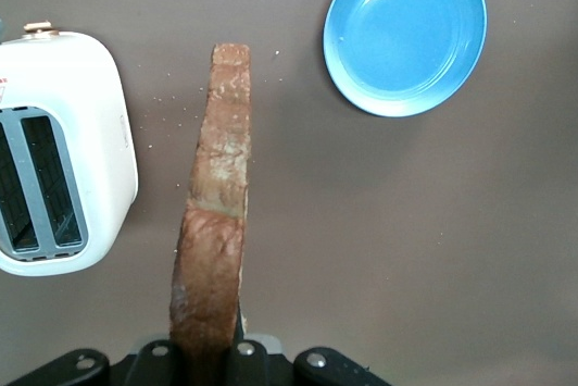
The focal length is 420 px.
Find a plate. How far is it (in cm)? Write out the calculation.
Pixel: (404, 27)
Opposite edges: (324, 30), (486, 30)
Apparent span = 486 - 324 = 162 px
Physical span ≈ 19.6 cm
Depth = focal length × physical span / apparent span = 420 × 19.6 / 162 = 50.8 cm
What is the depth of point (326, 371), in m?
0.105
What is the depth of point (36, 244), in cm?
41.0
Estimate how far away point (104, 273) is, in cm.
59.8
